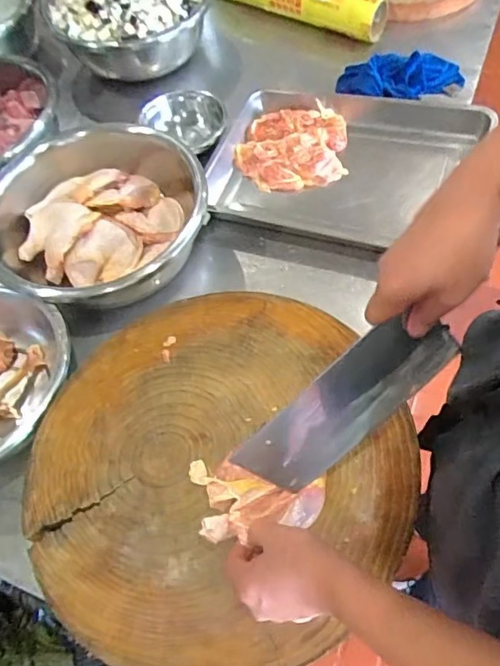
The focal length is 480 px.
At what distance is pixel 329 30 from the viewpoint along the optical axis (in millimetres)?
1141

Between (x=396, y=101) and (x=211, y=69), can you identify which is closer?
(x=396, y=101)

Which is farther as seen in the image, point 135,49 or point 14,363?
point 135,49

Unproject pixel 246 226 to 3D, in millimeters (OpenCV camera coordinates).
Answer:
(-5, -199, 906)

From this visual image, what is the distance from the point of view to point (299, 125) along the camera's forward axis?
96.2cm

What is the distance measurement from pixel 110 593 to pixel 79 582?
0.126 ft

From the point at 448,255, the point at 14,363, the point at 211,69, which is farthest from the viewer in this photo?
the point at 211,69

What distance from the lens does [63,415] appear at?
619 millimetres

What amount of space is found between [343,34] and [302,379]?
0.925 metres

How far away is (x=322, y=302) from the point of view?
781mm

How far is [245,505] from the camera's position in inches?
19.80

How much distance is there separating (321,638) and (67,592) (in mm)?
273

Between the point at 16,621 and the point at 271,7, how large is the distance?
1471 millimetres

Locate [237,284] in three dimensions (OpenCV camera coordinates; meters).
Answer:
(-0.022, -0.085, 0.854)

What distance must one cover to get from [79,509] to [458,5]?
4.276ft

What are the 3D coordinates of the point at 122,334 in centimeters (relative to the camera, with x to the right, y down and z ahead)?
(-17.6, 0.3, 67.5)

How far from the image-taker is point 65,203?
845mm

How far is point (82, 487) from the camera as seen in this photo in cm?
57.2

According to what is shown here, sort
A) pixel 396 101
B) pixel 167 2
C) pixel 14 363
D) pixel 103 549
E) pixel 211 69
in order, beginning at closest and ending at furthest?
pixel 103 549 → pixel 14 363 → pixel 396 101 → pixel 167 2 → pixel 211 69

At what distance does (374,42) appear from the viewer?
3.608ft

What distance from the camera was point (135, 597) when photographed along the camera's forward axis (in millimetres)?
500

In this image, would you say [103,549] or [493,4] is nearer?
[103,549]

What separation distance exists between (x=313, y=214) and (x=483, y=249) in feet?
1.871
